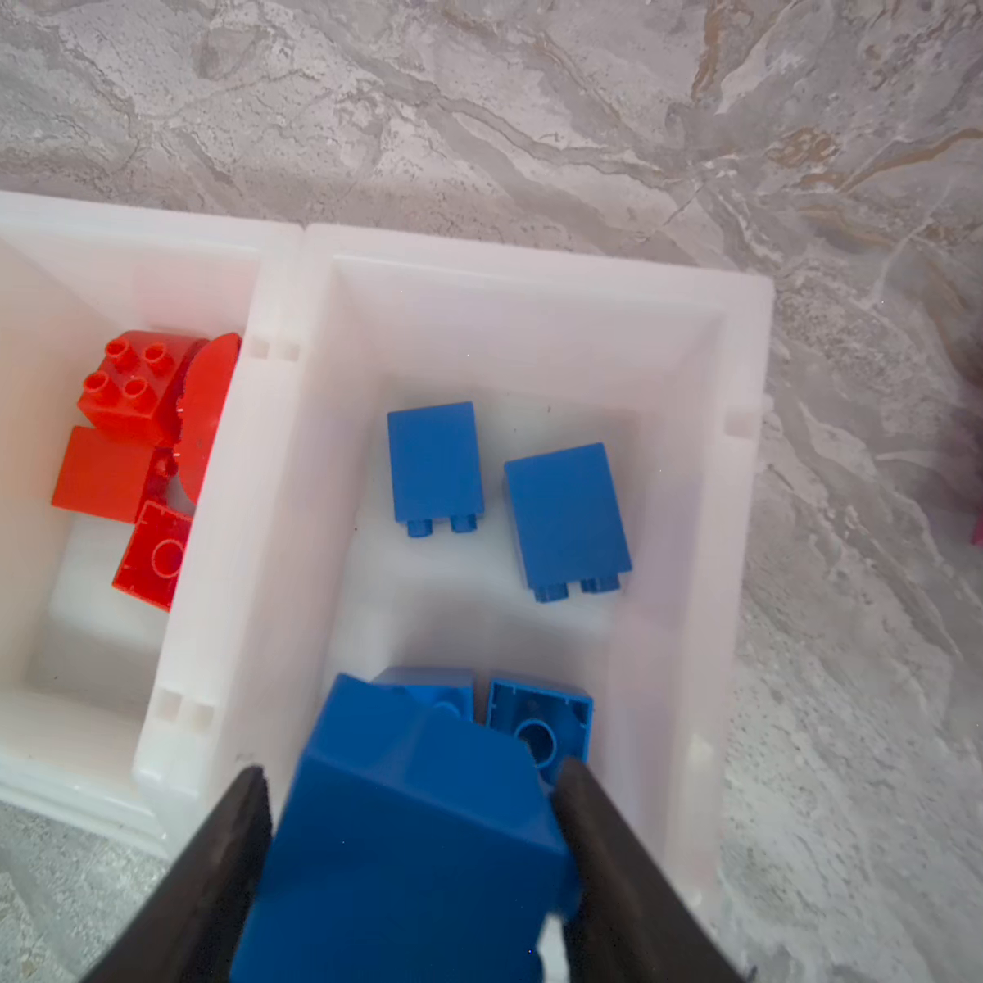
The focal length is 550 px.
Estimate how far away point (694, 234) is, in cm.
21.8
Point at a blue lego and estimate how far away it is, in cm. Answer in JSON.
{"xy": [561, 486], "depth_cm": 17.3}
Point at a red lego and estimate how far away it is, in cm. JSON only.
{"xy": [129, 397], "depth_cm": 19.8}
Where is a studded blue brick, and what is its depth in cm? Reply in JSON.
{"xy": [419, 868], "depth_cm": 7.2}
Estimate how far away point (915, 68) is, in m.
0.22
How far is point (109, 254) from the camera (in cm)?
17.3
